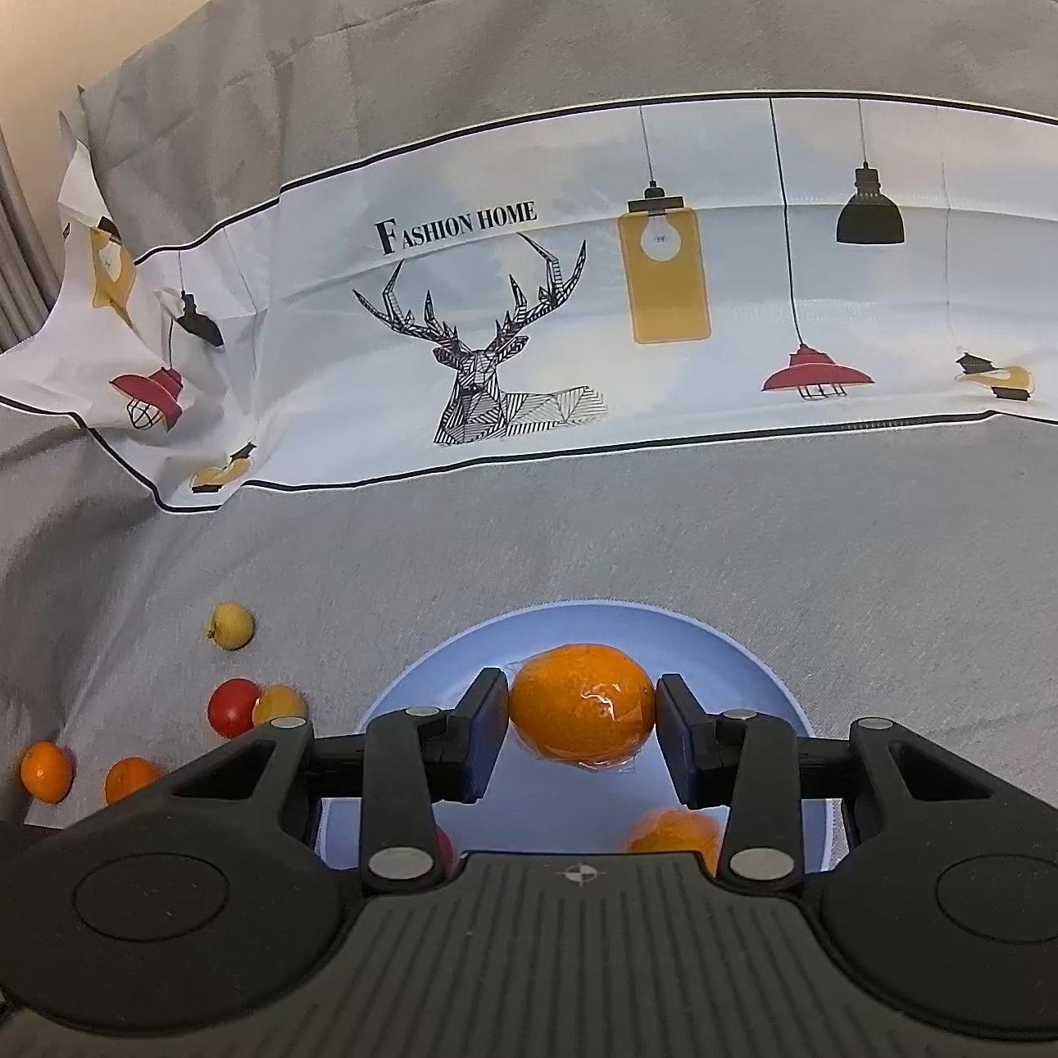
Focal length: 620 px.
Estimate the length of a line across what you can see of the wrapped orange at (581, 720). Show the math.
Actual size ≈ 2.9 cm
Opposite edges: (581, 644), (581, 767)
Size in pixels = 767 - 644 = 123 px
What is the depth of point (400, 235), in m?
0.433
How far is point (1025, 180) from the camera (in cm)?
33.8
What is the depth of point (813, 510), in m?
0.322
